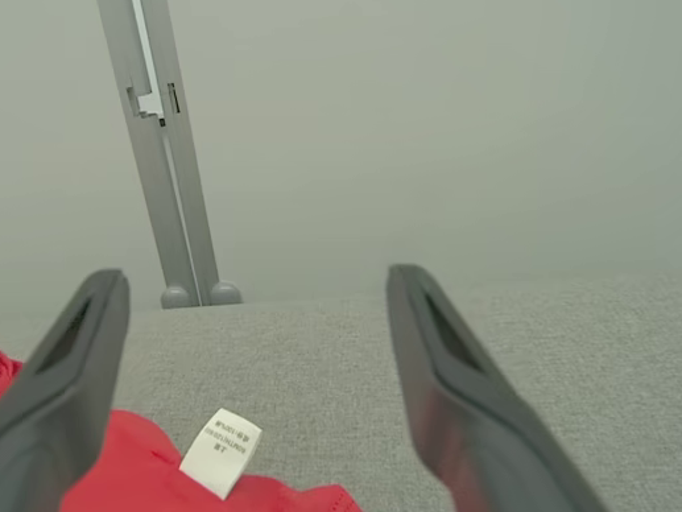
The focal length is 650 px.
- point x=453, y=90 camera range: 0.741 m
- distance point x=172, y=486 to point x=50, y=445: 0.215 m
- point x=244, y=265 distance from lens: 0.837 m
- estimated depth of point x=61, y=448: 0.078 m
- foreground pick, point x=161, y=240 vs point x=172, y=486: point x=172, y=486
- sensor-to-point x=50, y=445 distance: 0.075 m
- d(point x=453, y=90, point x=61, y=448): 0.713 m
